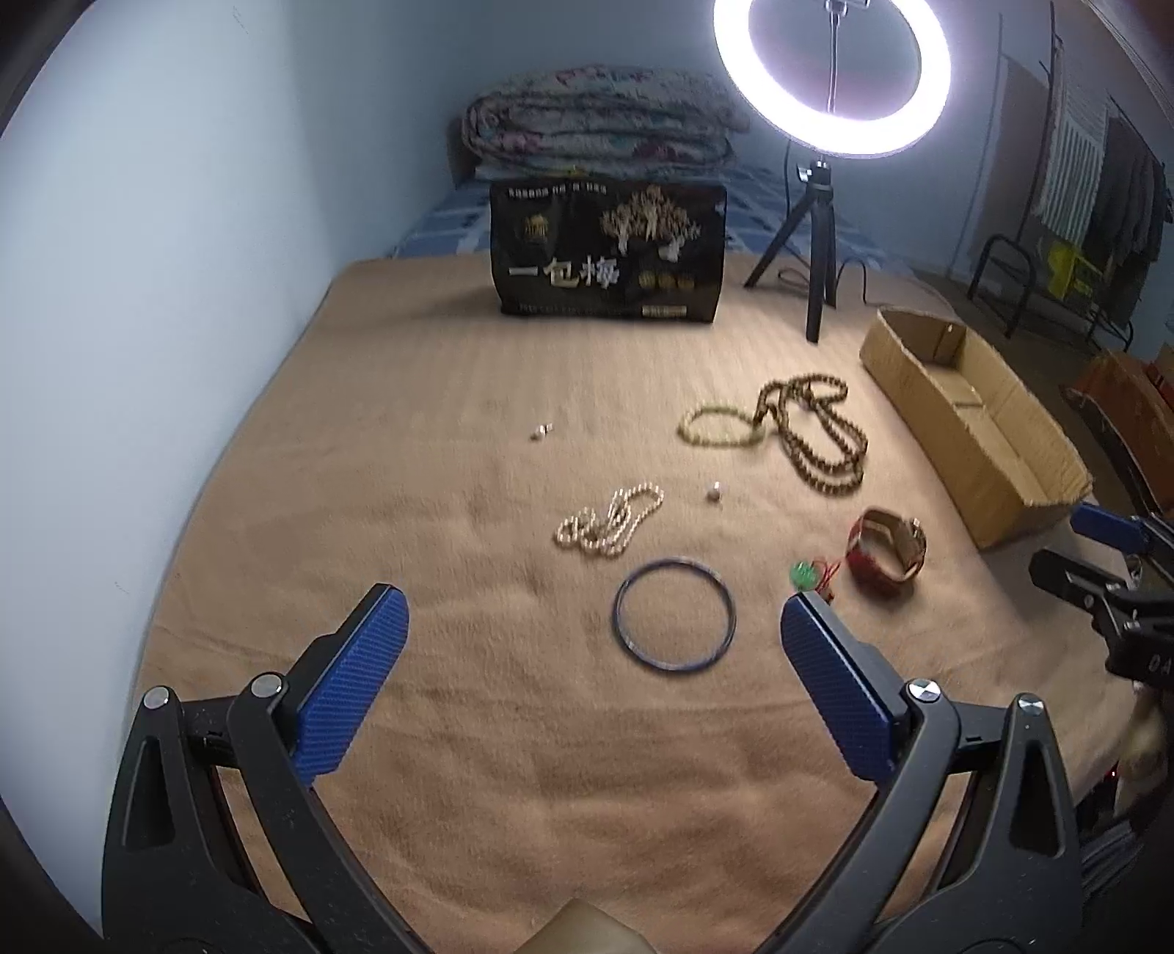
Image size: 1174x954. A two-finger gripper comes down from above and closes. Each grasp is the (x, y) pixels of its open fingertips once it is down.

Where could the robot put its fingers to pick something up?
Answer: [[845, 510], [919, 593]]

